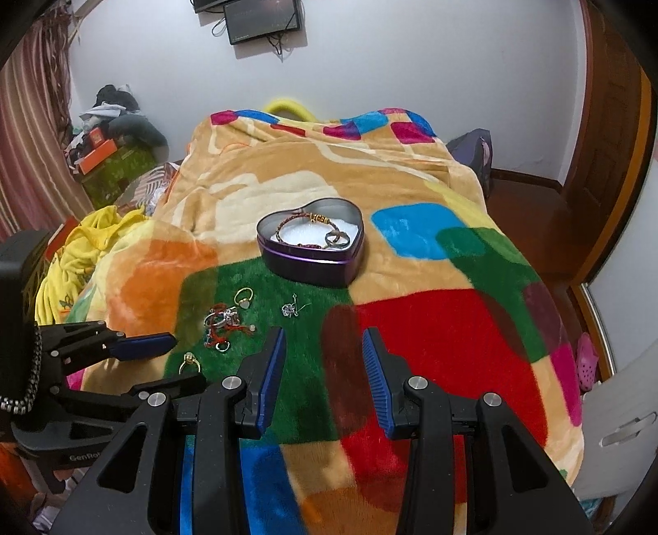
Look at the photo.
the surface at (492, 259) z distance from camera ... 0.216 meters
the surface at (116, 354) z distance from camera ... 0.136 meters
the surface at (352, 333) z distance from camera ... 0.174 meters
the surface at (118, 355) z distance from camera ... 0.138 meters
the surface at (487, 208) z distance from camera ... 1.180 meters
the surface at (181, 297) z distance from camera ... 0.206 meters
